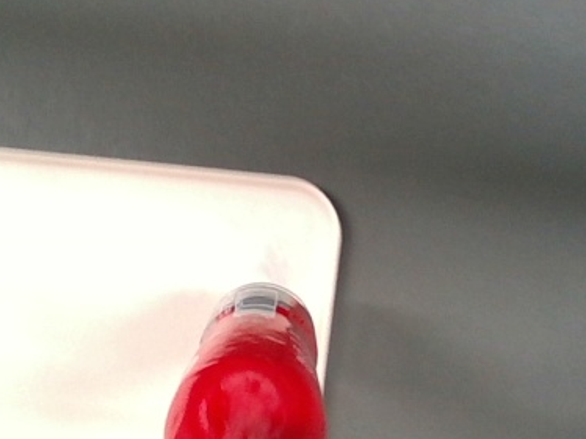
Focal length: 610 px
Input: Say the depth of point 85,306.
(a) 63.2 cm (b) 38.1 cm
Output: b
Input: Quick one: depth of point 436,397?
(a) 278.5 cm (b) 72.7 cm (c) 37.1 cm (d) 142.3 cm
Output: c
Input: I want to know how far point 368,435 is from the camera.
(a) 37.3 cm (b) 64.6 cm
Output: a
Input: What distance is point 533,2 from the camera at?
(a) 36.8 cm (b) 17.1 cm (c) 79.1 cm
Output: a
Input: Distance from camera to point 284,13: does it exceed 30 cm?
(a) No (b) Yes
Output: b
